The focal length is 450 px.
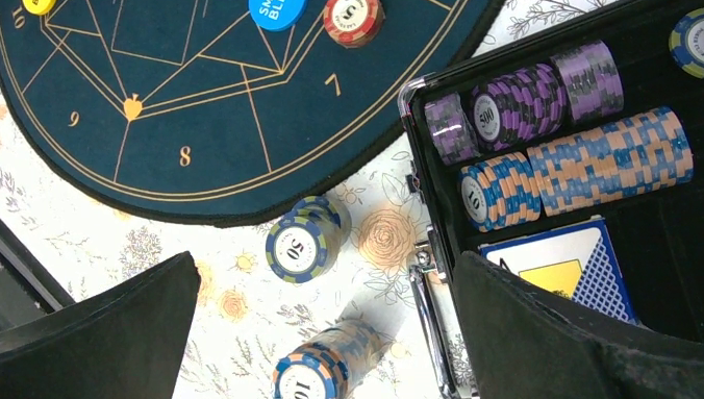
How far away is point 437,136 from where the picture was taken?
0.843 ft

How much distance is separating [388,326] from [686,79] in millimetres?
223

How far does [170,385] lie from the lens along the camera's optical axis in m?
0.120

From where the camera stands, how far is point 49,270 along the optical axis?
444 millimetres

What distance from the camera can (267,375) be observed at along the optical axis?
0.349 meters

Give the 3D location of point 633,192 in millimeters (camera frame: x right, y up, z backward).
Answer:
(141, 4, -232)

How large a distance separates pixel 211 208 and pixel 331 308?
128 millimetres

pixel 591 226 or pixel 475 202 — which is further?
pixel 475 202

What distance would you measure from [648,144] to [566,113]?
41 mm

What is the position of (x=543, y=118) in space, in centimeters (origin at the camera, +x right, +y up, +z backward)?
(10.1, 4.3, -24.6)

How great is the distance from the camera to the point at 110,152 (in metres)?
0.406

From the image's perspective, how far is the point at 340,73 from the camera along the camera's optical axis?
0.325 metres

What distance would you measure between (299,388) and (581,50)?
0.232m

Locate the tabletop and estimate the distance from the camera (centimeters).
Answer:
[225,295], 36.4 centimeters

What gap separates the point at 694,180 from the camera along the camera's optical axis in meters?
0.241

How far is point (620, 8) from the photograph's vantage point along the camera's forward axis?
239 millimetres

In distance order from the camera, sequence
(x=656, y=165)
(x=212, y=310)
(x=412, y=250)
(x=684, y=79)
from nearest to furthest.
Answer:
1. (x=656, y=165)
2. (x=684, y=79)
3. (x=412, y=250)
4. (x=212, y=310)

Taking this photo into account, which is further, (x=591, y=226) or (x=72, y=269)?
(x=72, y=269)
